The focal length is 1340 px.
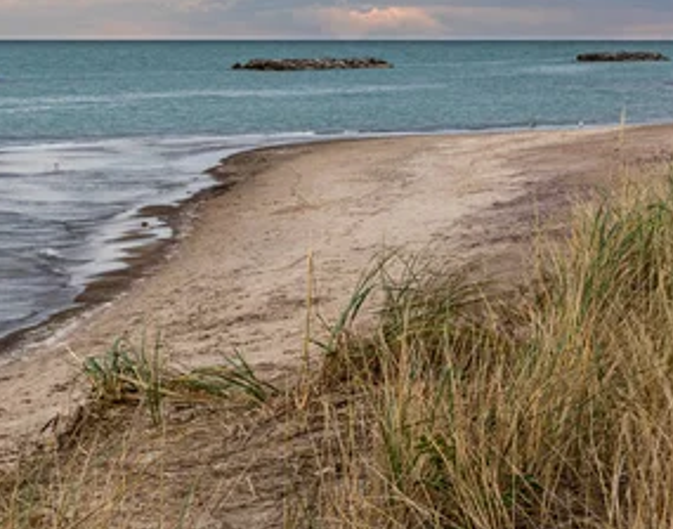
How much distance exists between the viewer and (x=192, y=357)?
9406mm

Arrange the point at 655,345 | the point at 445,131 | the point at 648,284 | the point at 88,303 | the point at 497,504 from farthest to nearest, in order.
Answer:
the point at 445,131
the point at 88,303
the point at 648,284
the point at 655,345
the point at 497,504

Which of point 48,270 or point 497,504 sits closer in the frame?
point 497,504

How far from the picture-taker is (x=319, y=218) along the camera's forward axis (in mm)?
18337

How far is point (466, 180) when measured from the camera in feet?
67.6

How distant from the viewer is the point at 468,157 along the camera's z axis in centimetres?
2548

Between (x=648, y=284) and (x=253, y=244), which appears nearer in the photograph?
(x=648, y=284)

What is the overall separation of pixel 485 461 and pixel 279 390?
264cm

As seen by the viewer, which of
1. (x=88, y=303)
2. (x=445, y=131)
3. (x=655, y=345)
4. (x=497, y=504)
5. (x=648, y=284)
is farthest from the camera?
(x=445, y=131)

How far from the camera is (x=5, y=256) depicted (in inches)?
707

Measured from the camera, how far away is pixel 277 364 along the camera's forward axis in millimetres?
8556

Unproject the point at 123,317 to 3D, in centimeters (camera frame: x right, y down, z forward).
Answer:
(-203, 50, 1294)

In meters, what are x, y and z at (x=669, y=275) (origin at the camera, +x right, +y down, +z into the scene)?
(1.73, 0.06, 6.92)

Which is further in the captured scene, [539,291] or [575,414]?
[539,291]

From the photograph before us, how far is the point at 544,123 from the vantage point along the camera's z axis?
4313cm

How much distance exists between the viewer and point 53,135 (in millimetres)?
42761

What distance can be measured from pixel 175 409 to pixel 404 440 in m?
2.33

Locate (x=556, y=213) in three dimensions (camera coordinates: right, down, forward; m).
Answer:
(2.23, -0.52, 13.58)

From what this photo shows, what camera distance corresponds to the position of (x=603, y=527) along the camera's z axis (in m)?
4.09

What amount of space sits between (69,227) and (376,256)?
9.35 metres

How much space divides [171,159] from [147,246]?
1431cm

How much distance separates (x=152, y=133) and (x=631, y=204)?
3448 centimetres

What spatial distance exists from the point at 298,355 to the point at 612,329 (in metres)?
3.06
